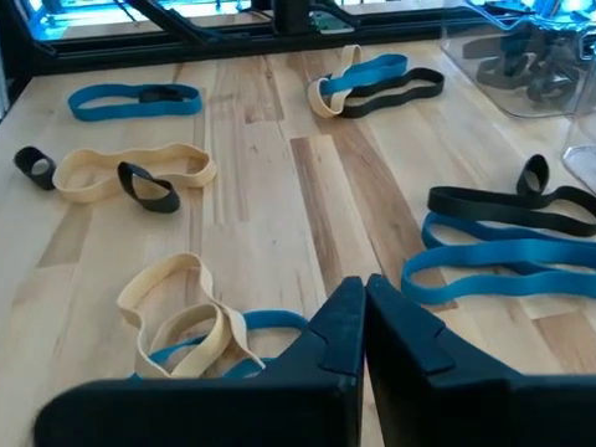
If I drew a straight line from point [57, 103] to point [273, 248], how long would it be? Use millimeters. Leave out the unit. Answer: 365
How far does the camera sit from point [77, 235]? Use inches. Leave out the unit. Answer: 13
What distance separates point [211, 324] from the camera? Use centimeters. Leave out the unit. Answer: 27
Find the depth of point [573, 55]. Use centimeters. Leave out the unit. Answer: 39
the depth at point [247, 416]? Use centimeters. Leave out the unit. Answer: 4
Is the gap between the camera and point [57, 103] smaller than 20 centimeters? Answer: no
